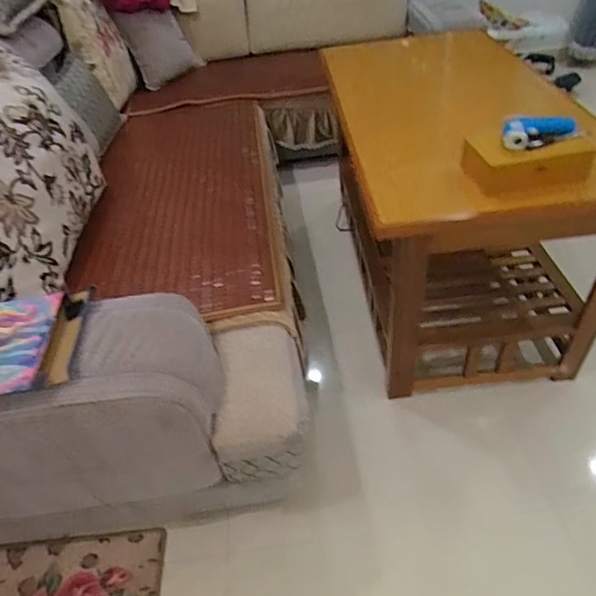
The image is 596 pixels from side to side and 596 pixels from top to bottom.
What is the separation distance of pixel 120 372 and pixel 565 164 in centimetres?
98.1

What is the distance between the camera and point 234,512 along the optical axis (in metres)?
1.26

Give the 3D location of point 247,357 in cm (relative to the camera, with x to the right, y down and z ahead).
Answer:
(-12.1, 14.2, 113.3)

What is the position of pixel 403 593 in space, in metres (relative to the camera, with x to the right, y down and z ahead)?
(0.248, 0.697, 1.110)

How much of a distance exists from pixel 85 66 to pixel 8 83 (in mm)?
900

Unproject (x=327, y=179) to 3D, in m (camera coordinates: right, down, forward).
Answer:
(0.153, -0.606, 2.412)

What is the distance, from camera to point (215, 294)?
4.237ft

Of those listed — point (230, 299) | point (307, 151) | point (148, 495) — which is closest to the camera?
point (148, 495)

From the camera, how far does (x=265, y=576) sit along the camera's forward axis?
46.39 inches

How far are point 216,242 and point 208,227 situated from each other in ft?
0.42

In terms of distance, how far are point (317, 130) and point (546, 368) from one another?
1.64 metres

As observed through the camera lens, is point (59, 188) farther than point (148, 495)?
Yes

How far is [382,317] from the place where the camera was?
4.601 feet

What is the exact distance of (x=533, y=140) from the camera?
1.01 m

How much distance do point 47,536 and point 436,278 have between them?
134.2 centimetres

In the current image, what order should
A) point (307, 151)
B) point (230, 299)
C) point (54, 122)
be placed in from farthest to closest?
1. point (307, 151)
2. point (54, 122)
3. point (230, 299)

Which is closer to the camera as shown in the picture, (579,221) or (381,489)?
(579,221)

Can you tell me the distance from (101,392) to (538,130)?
1032mm

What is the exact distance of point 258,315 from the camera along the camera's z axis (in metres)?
1.21

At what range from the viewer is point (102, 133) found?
2169 mm

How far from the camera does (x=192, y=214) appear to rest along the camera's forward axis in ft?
5.53

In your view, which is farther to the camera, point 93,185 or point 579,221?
point 93,185

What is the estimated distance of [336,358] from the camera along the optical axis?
169.9 centimetres
